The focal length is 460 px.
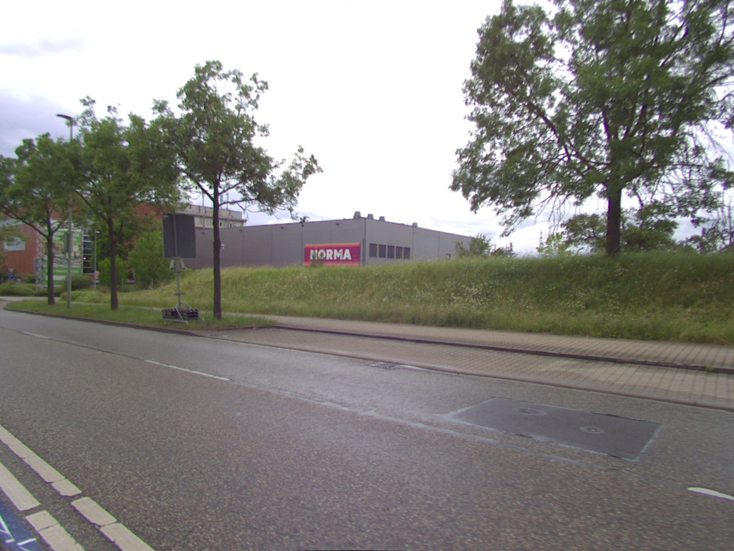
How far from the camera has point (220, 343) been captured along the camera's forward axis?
1298 cm

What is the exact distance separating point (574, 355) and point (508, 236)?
998 centimetres

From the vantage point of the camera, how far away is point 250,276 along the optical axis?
30.3 m

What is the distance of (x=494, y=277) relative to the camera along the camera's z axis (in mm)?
18410

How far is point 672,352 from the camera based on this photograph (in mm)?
9448

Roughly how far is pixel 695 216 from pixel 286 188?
448 inches

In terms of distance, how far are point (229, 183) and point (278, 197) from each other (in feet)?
5.12

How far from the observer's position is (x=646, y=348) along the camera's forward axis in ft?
32.9

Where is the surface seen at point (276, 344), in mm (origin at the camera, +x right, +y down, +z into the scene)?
(-2492, 1844, 12596)

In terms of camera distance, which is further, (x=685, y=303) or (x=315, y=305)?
(x=315, y=305)

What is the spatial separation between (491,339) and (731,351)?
15.8 ft

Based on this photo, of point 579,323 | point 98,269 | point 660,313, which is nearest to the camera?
point 660,313

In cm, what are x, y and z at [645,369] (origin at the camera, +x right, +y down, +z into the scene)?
(506, 166, 850)

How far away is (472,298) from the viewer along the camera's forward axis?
1701 centimetres

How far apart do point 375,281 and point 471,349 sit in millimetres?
11782

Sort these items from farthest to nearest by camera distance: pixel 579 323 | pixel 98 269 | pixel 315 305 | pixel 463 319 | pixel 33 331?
pixel 98 269
pixel 315 305
pixel 33 331
pixel 463 319
pixel 579 323

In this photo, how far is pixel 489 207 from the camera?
16677 millimetres

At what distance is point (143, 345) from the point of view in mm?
12300

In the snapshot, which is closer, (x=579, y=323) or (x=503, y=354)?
(x=503, y=354)

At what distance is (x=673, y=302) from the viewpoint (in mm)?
13521

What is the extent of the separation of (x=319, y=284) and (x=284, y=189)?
10864 mm

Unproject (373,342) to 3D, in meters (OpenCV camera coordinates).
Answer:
(0.16, 1.78, 12.57)

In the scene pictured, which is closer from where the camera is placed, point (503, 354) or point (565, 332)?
point (503, 354)
